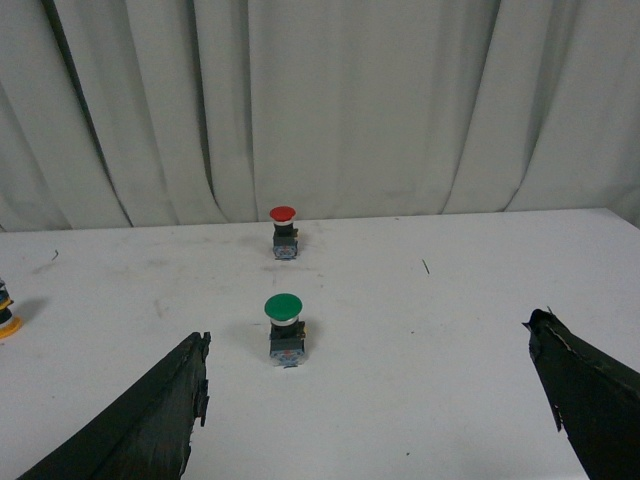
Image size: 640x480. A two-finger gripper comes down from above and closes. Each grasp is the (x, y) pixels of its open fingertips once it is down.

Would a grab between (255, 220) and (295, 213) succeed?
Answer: No

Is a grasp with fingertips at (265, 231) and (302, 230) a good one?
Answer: Yes

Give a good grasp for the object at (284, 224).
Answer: [[256, 230], [311, 230]]

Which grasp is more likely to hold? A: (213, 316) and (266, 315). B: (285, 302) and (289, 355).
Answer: B

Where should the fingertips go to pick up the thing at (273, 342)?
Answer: [[257, 327], [312, 326]]

